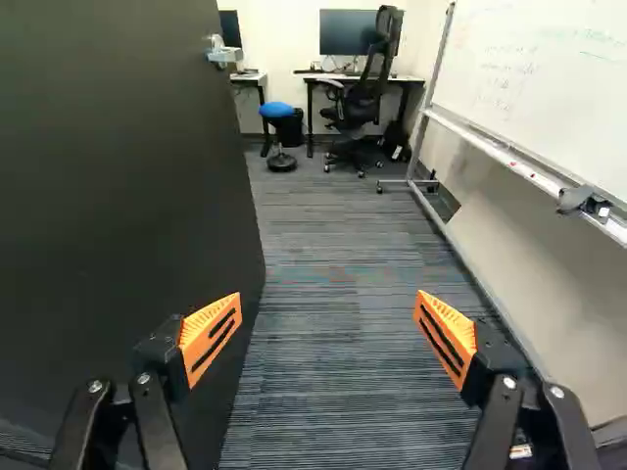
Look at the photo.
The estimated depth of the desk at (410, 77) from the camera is 2503 millimetres.
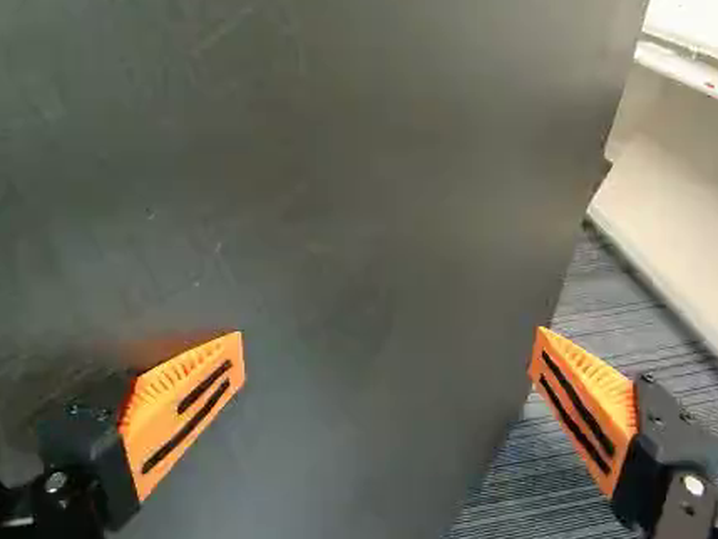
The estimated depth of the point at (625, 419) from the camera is 120 millimetres.
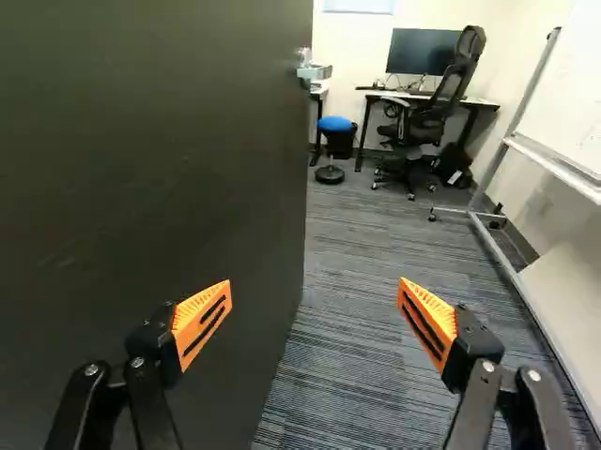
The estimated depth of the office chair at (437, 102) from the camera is 1755 millimetres.
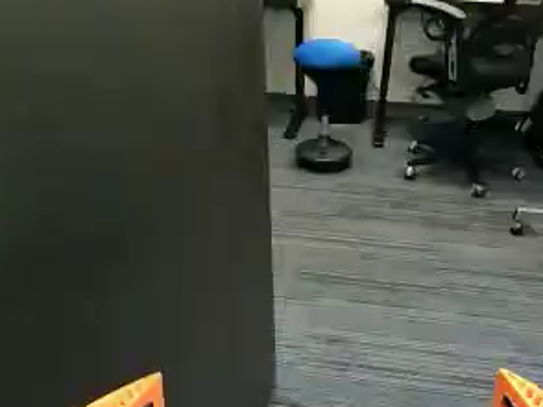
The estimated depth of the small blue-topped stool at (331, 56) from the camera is 2186 millimetres.
